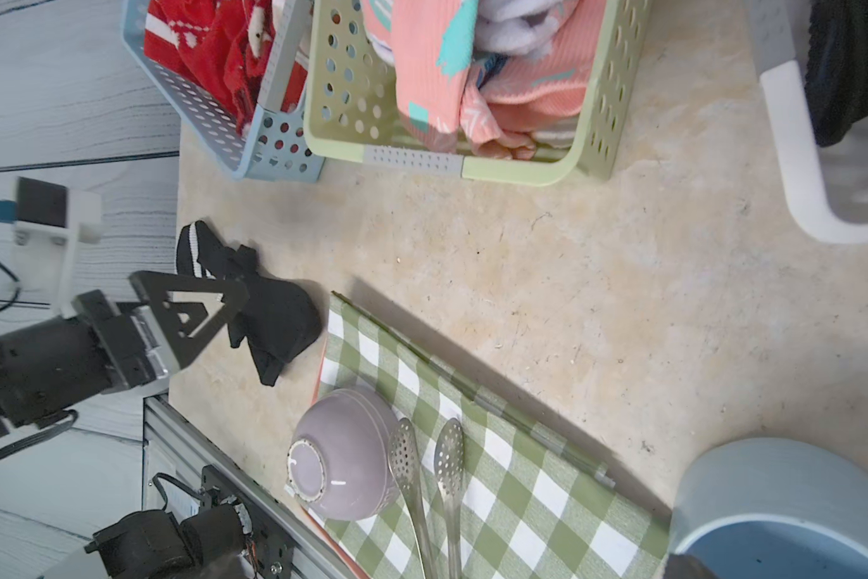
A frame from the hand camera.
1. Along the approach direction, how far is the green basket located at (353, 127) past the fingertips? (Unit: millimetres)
290 mm.
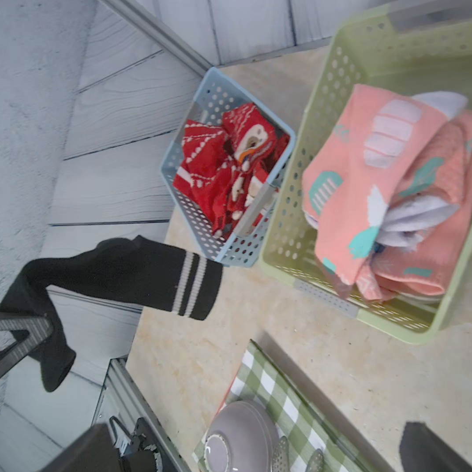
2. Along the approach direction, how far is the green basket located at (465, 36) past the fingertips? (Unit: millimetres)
301 mm.
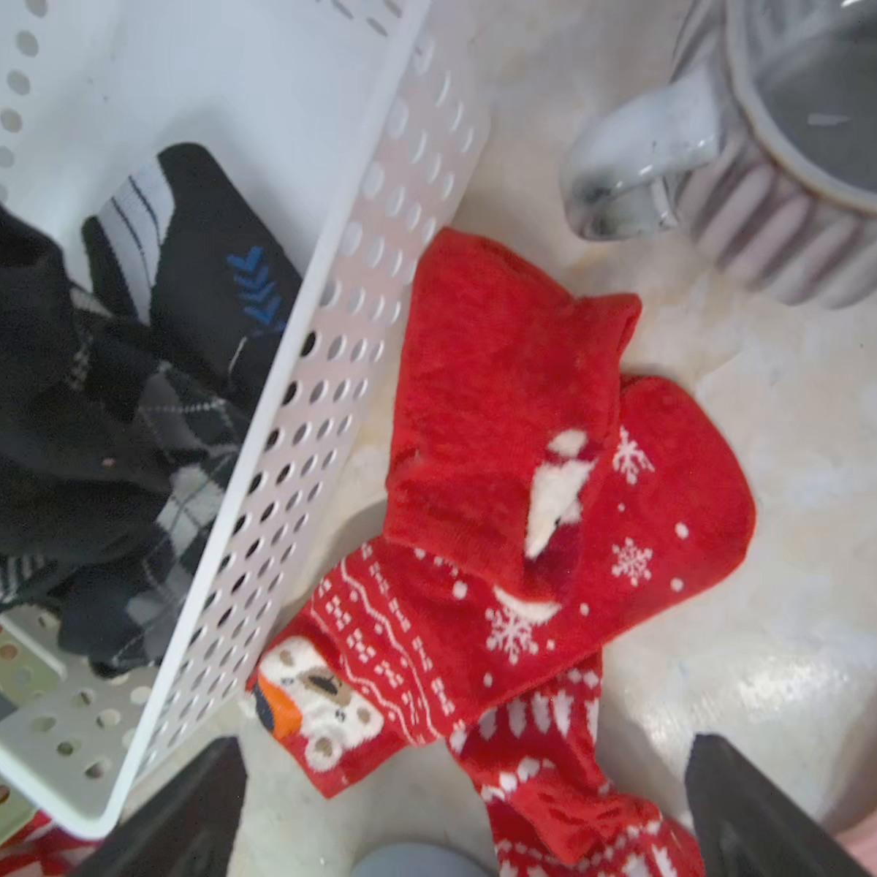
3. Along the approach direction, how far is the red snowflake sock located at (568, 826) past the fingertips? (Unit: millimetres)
48 mm.
